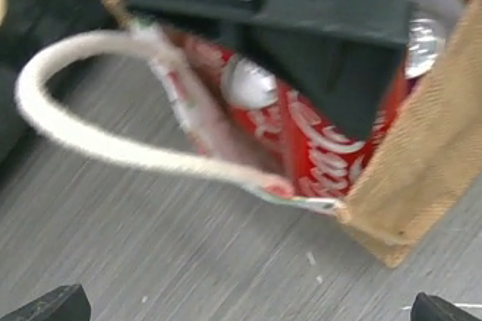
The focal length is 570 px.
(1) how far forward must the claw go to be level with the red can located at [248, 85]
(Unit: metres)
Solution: 0.202
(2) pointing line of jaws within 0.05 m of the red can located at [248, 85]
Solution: No
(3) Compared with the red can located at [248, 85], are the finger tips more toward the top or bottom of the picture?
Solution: Bottom
